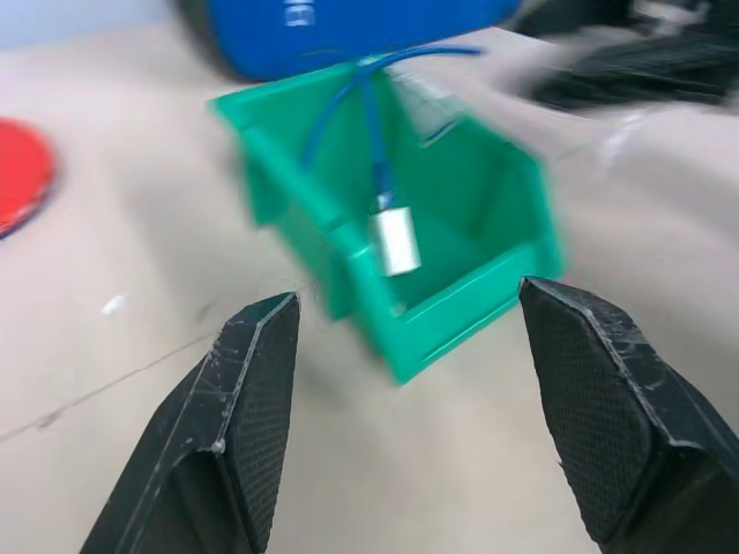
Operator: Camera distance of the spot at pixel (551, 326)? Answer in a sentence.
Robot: The depth of the spot at pixel (551, 326) is 8.6 centimeters.
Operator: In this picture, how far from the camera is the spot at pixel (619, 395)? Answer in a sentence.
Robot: From the lens, the spot at pixel (619, 395) is about 6.4 centimeters away.
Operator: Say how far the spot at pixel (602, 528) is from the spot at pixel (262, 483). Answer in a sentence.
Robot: Measured in 3D, the distance from the spot at pixel (602, 528) to the spot at pixel (262, 483) is 5.2 centimeters.
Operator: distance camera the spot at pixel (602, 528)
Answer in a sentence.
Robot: The spot at pixel (602, 528) sits 6.9 centimeters from the camera.
